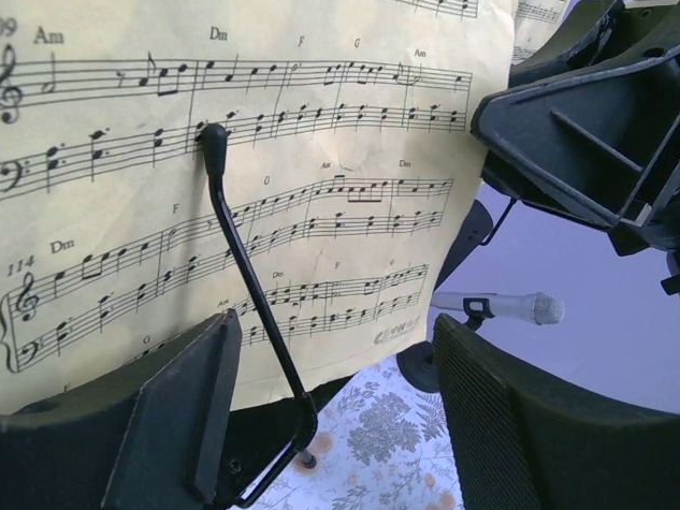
What's the range from the camera to the point at (x=637, y=210)?
19.1 centimeters
What's the range from the camera to the point at (x=653, y=304)?
70.9 centimeters
What's the range from the camera to the point at (x=476, y=290)?
92.1 centimeters
What's the range from the camera to the point at (x=619, y=339)?
75.3 centimeters
